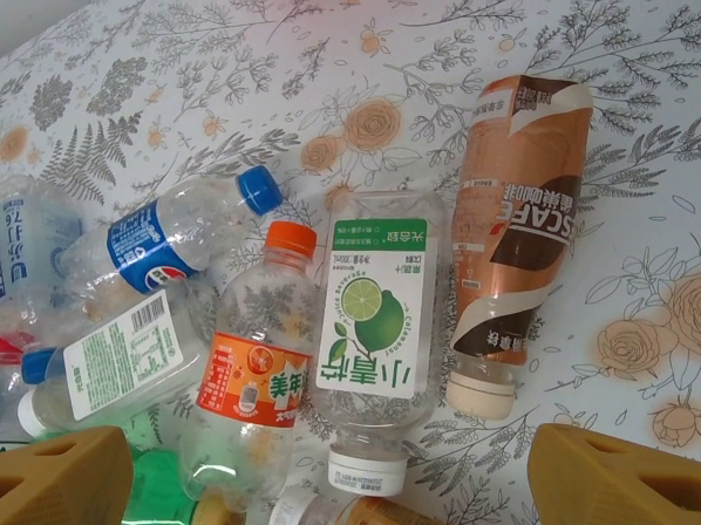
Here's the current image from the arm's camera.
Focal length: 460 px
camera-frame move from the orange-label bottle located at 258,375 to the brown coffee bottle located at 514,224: 12.1 centimetres right, 7.5 centimetres up and 3.3 centimetres back
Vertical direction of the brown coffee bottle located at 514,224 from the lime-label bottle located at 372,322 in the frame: up
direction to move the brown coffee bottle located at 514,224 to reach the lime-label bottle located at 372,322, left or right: left
